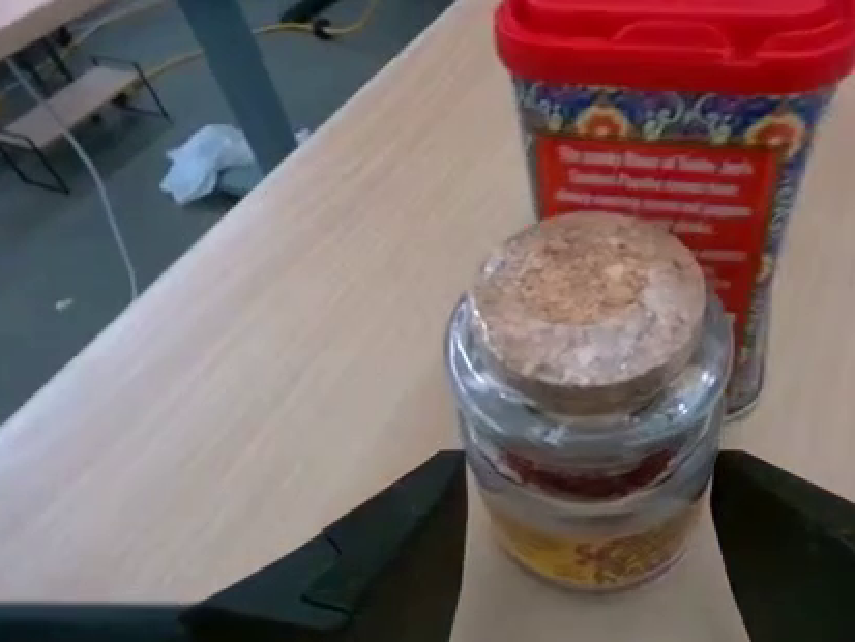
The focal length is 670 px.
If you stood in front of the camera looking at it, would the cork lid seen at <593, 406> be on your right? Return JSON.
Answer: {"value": "no"}
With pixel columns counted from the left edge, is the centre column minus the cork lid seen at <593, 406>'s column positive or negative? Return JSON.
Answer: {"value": "negative"}
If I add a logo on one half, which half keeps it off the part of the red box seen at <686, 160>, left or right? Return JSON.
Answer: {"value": "left"}
